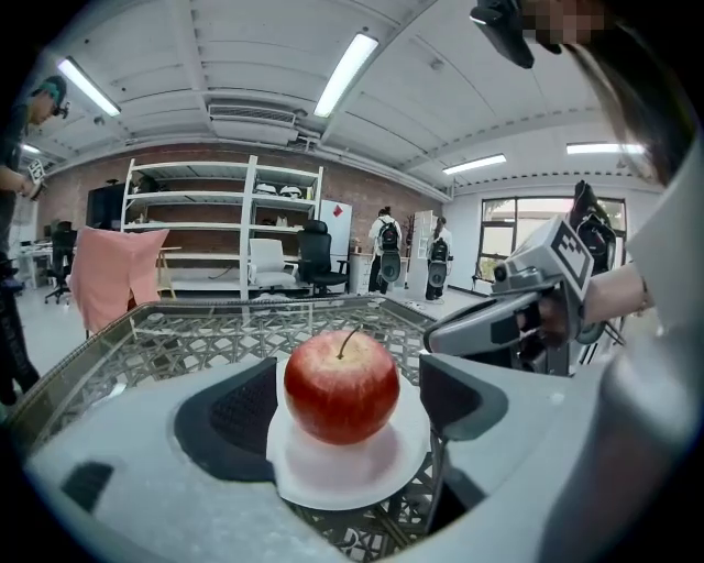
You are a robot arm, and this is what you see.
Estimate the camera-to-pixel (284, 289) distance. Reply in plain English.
Approximately 2.45m.
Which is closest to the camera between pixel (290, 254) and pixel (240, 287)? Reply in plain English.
Going with pixel (240, 287).
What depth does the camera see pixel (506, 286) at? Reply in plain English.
Looks like 0.15m.
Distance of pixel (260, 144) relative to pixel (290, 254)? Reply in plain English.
Roughly 2.07m in a straight line.
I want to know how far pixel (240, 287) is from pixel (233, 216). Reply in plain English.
roughly 1.29m
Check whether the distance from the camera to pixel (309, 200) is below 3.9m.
Yes
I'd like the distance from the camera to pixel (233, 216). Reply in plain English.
Roughly 2.36m.
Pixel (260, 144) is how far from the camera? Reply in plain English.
About 2.20m from the camera.
